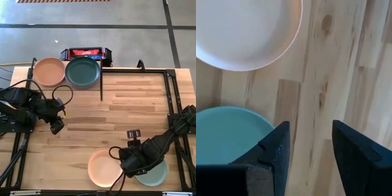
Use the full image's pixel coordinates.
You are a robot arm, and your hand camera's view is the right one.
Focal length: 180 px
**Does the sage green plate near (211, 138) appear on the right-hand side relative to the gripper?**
Nope.

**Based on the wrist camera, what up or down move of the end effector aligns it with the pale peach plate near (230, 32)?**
6 cm up.

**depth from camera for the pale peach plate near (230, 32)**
26 cm.

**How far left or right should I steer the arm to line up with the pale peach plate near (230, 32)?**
11 cm to the left.

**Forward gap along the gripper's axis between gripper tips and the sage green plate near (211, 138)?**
15 cm.

